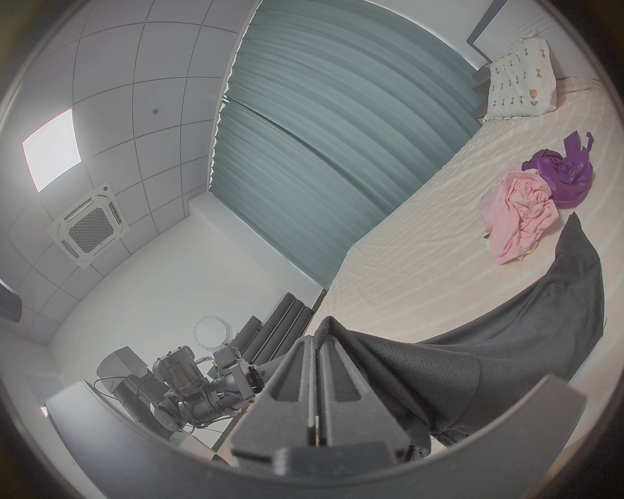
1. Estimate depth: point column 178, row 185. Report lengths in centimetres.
212.2 centimetres
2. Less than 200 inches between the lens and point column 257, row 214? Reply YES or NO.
YES
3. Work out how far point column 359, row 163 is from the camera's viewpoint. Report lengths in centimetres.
150.8 centimetres
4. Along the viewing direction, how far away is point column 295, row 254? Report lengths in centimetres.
277.8 centimetres
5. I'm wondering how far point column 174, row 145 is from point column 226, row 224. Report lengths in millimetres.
1493 millimetres
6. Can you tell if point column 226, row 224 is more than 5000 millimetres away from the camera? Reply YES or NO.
NO
